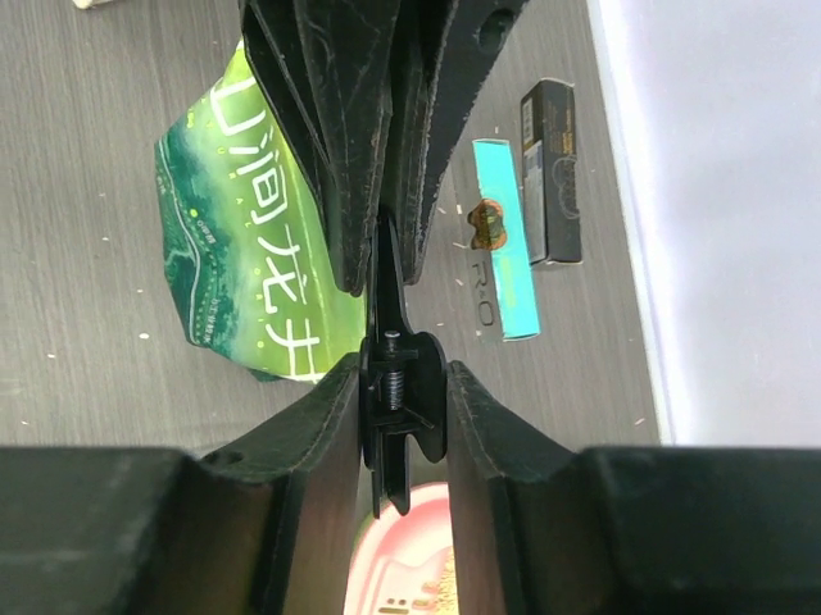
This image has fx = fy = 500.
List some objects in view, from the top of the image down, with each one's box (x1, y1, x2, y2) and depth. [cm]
green snack bag: [155, 44, 364, 382], 28.8 cm
black box: [521, 79, 582, 265], 50.0 cm
pink plate: [344, 483, 453, 615], 35.2 cm

